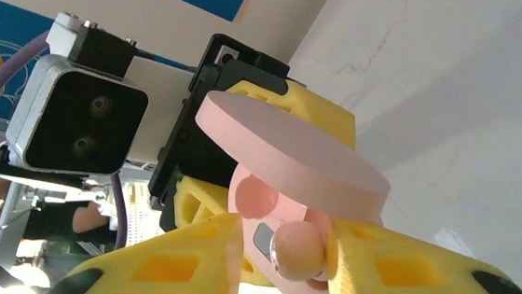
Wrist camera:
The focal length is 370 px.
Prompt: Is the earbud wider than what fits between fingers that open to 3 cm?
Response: nope

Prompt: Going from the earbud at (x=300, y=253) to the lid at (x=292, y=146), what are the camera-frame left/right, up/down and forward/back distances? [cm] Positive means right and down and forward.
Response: [-0.2, -2.7, -0.3]

